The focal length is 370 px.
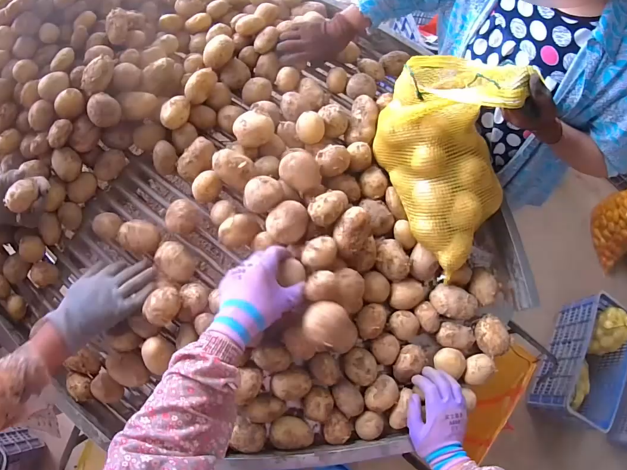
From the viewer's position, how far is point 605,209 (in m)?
1.377

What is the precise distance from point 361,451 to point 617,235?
5.517 ft

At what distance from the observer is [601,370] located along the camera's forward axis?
3.922 feet

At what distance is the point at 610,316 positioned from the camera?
117.2cm

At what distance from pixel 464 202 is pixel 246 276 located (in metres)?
0.345

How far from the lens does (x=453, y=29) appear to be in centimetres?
60.1

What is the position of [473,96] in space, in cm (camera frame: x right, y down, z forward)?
(20.4, -17.6, 41.2)

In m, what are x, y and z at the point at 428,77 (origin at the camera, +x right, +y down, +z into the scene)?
(0.194, -0.263, 0.555)

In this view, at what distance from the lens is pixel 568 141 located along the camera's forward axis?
1.439ft

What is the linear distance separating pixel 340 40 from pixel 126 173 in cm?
48.2

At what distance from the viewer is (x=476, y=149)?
54.5 cm

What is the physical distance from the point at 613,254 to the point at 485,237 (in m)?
1.454

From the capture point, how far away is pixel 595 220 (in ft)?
4.773

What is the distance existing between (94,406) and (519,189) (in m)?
0.882

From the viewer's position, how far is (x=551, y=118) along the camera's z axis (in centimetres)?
38.3

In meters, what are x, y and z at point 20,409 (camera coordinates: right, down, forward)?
(-0.385, 0.230, 0.329)

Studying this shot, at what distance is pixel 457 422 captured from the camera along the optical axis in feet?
1.571
